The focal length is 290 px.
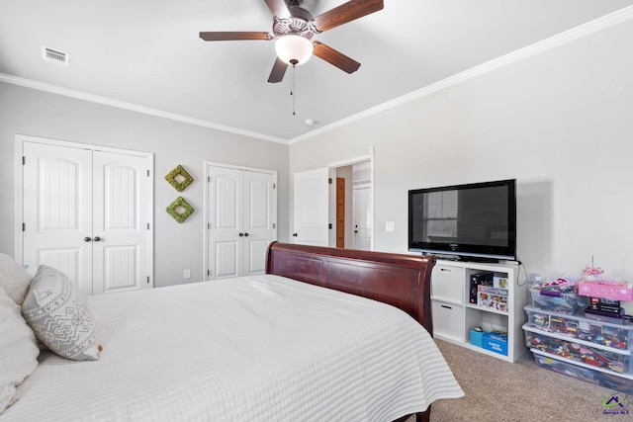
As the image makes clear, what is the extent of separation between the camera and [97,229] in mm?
3455

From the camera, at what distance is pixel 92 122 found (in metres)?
3.46

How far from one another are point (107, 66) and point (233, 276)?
305 centimetres

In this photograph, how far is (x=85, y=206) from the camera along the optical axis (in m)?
3.38

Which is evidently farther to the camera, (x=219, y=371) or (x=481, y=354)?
(x=481, y=354)

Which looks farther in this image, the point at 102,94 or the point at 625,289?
the point at 102,94

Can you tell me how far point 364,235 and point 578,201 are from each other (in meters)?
4.44

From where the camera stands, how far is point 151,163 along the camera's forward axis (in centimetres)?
383

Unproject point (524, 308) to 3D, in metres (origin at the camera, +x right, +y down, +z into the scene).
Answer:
(1.69, 0.80, 2.34)

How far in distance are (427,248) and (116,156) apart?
3.88 metres

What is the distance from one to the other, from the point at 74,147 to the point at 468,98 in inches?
173

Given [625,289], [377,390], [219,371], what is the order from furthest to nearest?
1. [625,289]
2. [377,390]
3. [219,371]

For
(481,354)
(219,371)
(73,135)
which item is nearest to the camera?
(219,371)

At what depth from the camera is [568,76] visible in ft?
7.69

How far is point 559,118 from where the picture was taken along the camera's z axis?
2.38m

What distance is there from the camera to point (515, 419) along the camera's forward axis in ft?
5.46

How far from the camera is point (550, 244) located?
2396 mm

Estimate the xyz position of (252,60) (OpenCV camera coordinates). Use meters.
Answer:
(-0.60, -1.40, 2.69)

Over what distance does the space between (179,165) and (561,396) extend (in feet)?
14.9

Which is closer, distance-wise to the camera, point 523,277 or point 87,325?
point 87,325

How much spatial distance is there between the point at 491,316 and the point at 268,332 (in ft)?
8.06

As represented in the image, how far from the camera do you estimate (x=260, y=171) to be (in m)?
4.91

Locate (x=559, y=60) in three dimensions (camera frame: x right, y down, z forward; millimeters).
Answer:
(2014, -1247, 2387)
